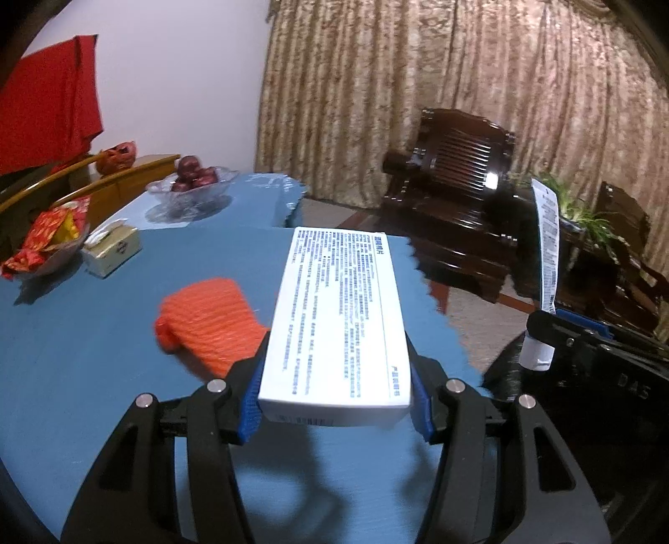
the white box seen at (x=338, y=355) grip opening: 5.3 cm
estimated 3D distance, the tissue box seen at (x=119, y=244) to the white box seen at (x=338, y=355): 50.9 cm
